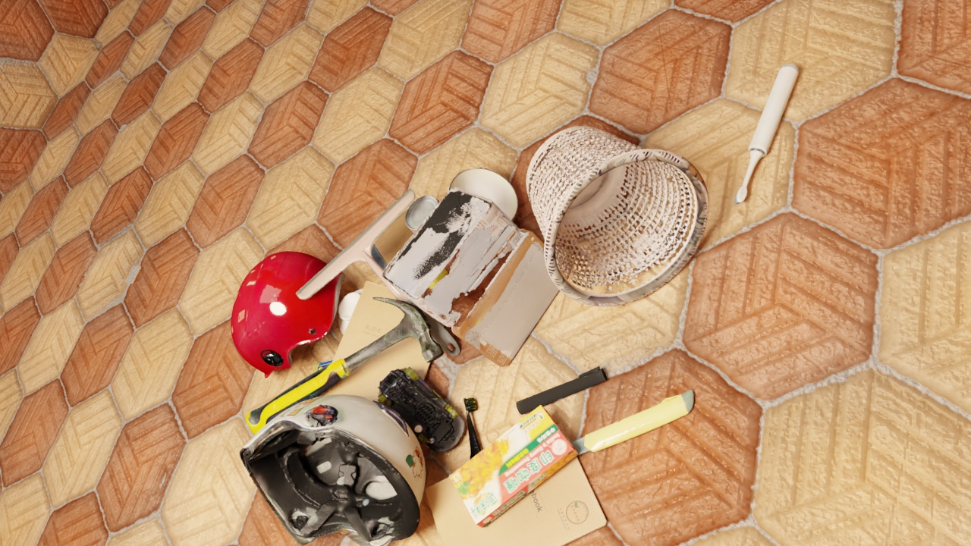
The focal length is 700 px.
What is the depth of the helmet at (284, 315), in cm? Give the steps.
Edge pixels: (235, 347), (325, 262)
Real size across the line of sight ≈ 21.2 cm
Size in the image = √((325 - 235)² + (347 - 262)²) = 124 px
Depth = focal length · real size / size in the image = 700 · 21.2 / 124 = 119.7 cm
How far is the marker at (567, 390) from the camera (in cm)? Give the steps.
Edge pixels: (518, 410), (605, 372)
Real size across the line of sight ≈ 13.0 cm
Size in the image = √((605 - 518)² + (410 - 372)²) = 95 px
Depth = focal length · real size / size in the image = 700 · 13.0 / 95 = 95.8 cm
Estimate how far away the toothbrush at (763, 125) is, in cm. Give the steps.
Edge pixels: (791, 64), (737, 203)
Real size across the line of sight ≈ 20.6 cm
Size in the image = √((791 - 737)² + (203 - 64)²) = 149 px
Depth = focal length · real size / size in the image = 700 · 20.6 / 149 = 96.8 cm
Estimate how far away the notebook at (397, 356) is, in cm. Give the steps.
Edge pixels: (373, 282), (373, 399)
Real size across the line of sight ≈ 18.6 cm
Size in the image = 399 - 282 = 117 px
Depth = focal length · real size / size in the image = 700 · 18.6 / 117 = 111.3 cm
